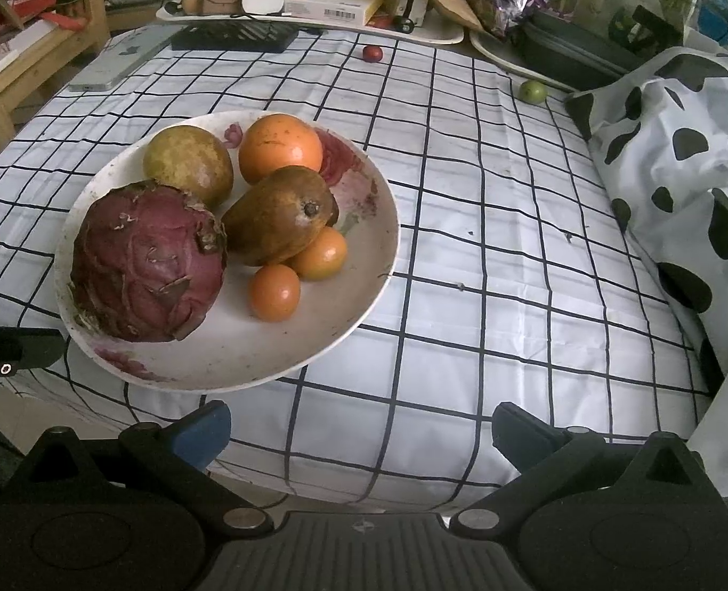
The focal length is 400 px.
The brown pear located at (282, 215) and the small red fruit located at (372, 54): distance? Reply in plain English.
They're about 0.299 m apart.
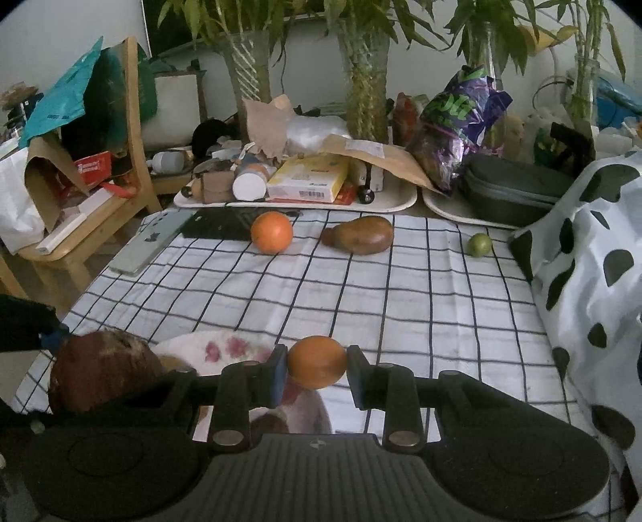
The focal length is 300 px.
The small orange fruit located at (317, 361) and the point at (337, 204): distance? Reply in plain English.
They're about 0.321 m apart.
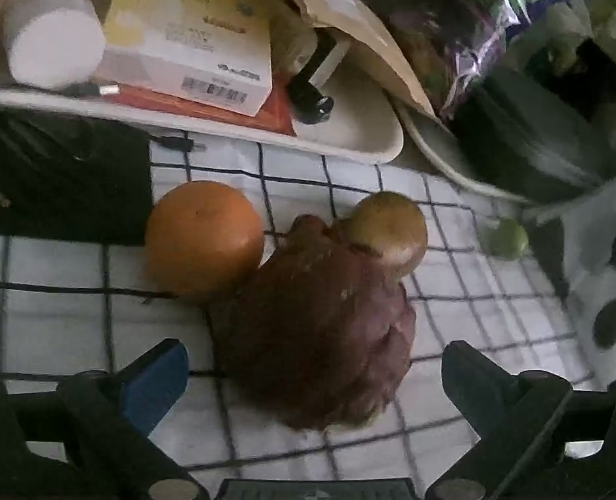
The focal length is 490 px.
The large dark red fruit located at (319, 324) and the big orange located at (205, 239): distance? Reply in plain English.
They're about 0.057 m apart.
